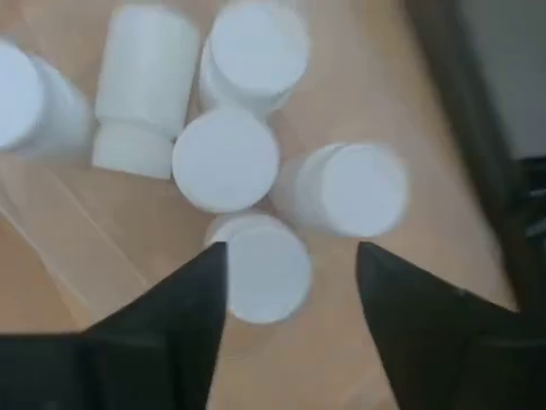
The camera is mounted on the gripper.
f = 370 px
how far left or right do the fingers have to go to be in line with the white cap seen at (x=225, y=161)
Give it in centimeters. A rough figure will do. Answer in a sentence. The lateral offset of the white cap seen at (x=225, y=161) from the gripper fingertips is 2 centimeters to the left.
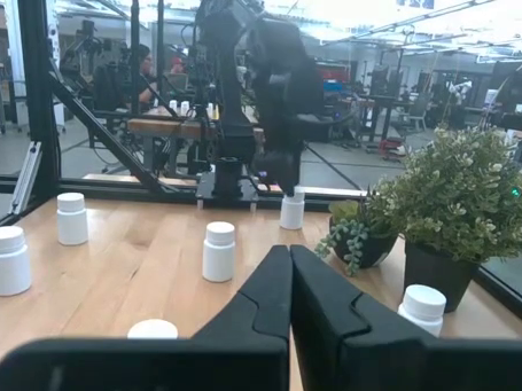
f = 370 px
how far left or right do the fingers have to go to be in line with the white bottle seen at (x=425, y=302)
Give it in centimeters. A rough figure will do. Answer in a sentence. The lateral offset of the white bottle seen at (x=425, y=302) from the gripper fingertips is 15 centimeters to the right.
